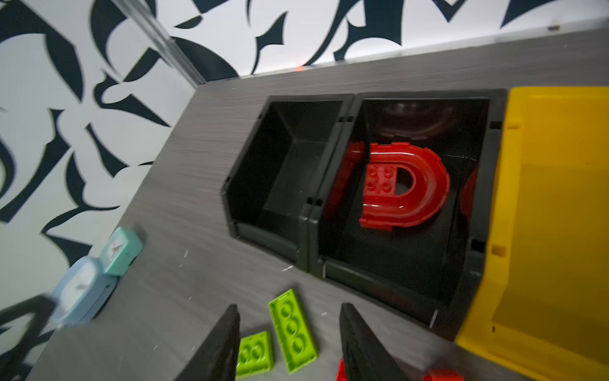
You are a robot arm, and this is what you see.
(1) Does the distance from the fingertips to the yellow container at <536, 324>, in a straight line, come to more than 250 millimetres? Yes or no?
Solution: no
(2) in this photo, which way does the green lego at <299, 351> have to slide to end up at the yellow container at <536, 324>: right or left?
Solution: right
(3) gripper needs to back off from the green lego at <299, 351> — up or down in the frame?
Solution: up
